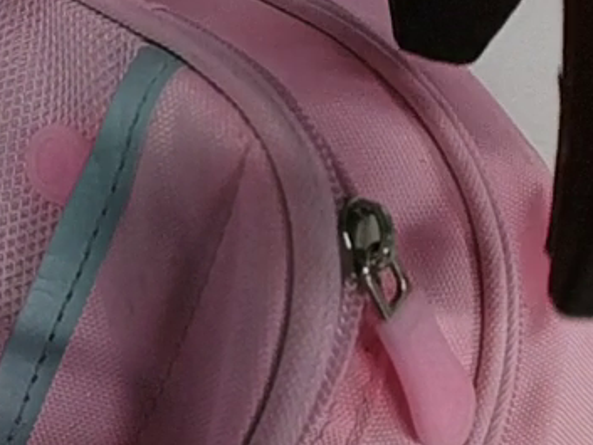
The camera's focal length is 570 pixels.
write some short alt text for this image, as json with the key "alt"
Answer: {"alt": "close-up of a pink fabric bag with a metal zip and a pink pull tab"}
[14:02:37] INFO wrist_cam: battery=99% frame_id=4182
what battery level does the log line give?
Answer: 99%
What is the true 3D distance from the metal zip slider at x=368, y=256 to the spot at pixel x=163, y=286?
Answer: About 3.4 centimetres.
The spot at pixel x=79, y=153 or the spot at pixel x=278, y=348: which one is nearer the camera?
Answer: The spot at pixel x=278, y=348.
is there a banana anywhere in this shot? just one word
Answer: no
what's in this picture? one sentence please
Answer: a close-up of a pink fabric bag with a zip, a pink pull tab and a grey-blue stitched strip, with dark gripper parts at the right edge.
